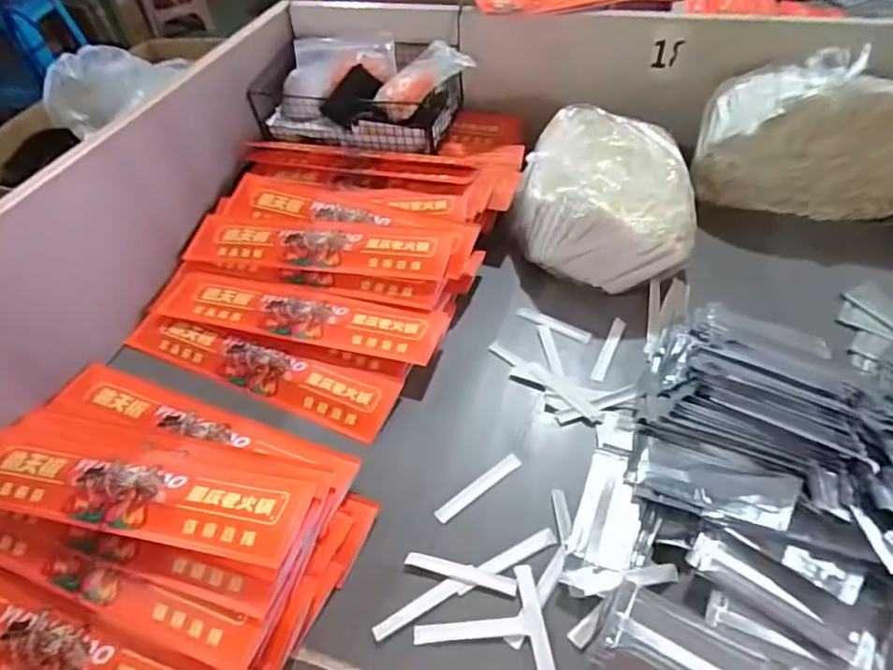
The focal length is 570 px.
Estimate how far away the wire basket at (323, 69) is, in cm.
82.2
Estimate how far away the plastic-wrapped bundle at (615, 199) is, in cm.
71.3
